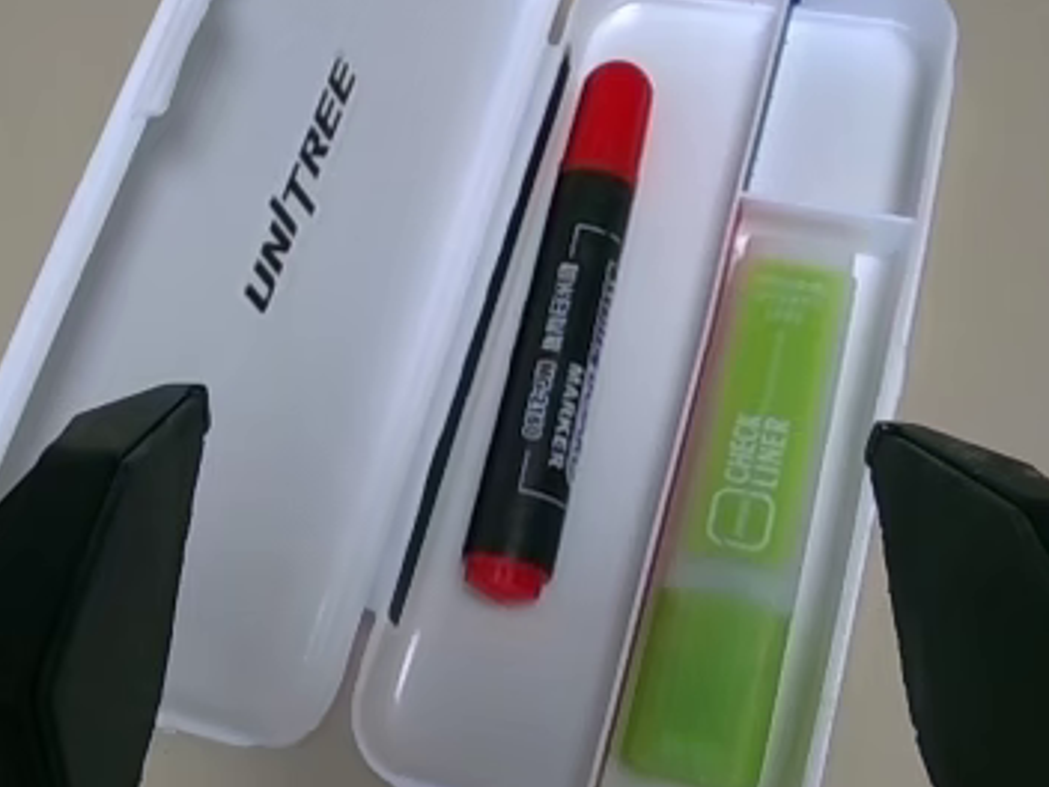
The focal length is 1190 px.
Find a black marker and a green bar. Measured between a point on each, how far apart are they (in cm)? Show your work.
Black marker: pixel (517, 517), depth ≈ 23.2 cm
Green bar: pixel (716, 621), depth ≈ 22.2 cm
Gap in the image plane ≈ 4.1 cm
Depth gap = 23.2 - 22.2 = 1.0 cm
Distance = √(gap in the image plane² + depth gap²) = √(4.1² + 1.0²) = 4.2 cm
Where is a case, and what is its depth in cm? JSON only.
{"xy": [305, 210], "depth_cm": 22.6}
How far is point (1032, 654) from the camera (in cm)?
9.0
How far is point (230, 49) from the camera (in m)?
0.208
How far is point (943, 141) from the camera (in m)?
0.258
